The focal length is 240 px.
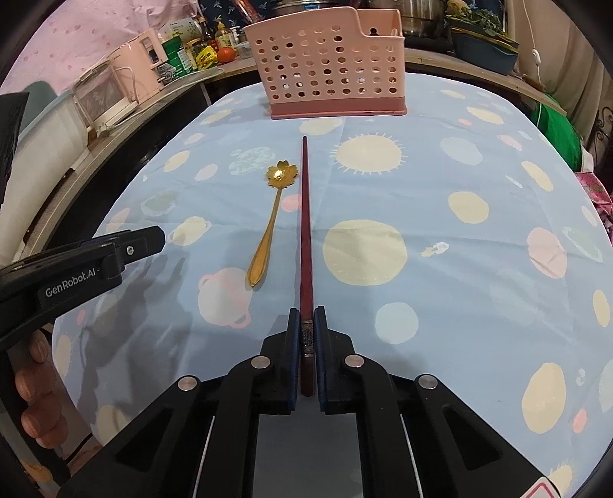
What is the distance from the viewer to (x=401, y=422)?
0.154ft

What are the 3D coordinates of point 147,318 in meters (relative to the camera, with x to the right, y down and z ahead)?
(-0.122, 0.047, 0.147)

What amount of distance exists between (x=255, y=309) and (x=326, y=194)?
101 mm

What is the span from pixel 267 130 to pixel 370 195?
6.97 inches

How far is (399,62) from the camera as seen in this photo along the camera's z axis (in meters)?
0.184

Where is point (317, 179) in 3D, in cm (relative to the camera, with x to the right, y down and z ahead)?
(0.7, -6.5, 19.1)

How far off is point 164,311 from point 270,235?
98mm

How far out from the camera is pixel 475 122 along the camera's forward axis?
0.712 feet

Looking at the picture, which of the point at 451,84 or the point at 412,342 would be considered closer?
the point at 412,342

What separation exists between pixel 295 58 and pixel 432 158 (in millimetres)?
191

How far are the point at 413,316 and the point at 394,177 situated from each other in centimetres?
11.4

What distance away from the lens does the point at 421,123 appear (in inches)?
8.63

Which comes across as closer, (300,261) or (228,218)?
(300,261)

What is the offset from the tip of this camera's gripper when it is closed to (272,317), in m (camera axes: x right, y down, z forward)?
(-0.021, -0.002, 0.003)

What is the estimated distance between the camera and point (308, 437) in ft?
0.304

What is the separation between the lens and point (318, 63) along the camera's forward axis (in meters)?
0.205

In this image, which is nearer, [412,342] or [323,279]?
[412,342]

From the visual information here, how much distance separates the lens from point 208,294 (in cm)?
14.9

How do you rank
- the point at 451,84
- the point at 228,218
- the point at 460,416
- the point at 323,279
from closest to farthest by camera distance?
the point at 460,416, the point at 323,279, the point at 228,218, the point at 451,84

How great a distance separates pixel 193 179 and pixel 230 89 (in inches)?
26.16

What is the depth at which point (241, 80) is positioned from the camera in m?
0.582

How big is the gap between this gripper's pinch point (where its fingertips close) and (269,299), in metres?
0.029

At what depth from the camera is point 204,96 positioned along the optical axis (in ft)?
1.808

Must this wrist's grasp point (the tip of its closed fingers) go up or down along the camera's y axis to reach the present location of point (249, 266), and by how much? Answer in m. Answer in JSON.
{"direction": "up", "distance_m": 0.031}

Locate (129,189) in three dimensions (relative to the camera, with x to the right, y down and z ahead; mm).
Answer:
(-273, -104, 276)

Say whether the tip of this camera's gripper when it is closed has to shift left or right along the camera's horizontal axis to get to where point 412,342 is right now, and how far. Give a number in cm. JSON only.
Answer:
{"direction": "right", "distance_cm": 5.3}

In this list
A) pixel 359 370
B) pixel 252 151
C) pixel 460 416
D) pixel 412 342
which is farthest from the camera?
pixel 252 151
